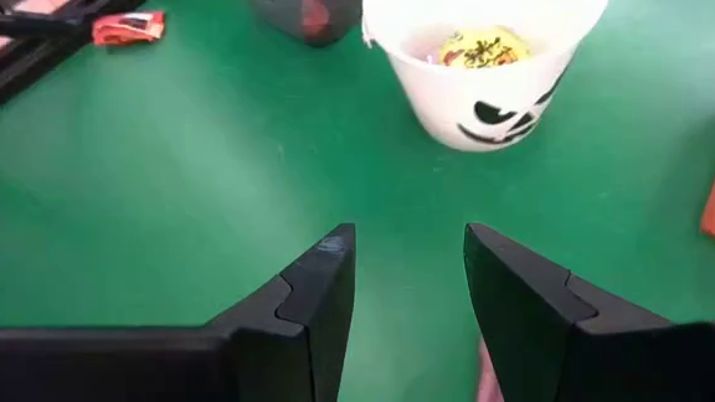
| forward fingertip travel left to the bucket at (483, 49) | 23.2 cm |
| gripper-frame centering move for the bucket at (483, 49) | right: 6.7 cm; up: 3.8 cm |
